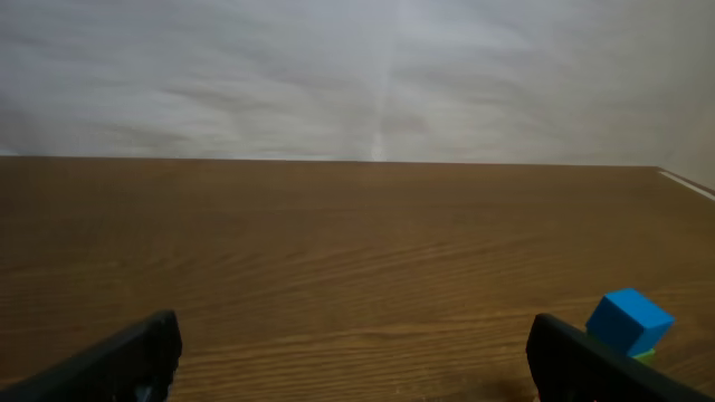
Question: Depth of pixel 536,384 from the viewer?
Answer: 8.8 cm.

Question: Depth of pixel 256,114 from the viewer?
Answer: 59.4 cm.

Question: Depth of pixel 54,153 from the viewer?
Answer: 53.5 cm.

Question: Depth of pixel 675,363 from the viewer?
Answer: 34.9 cm.

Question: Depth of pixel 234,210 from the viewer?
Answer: 48.0 cm.

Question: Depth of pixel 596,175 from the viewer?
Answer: 80.5 cm.

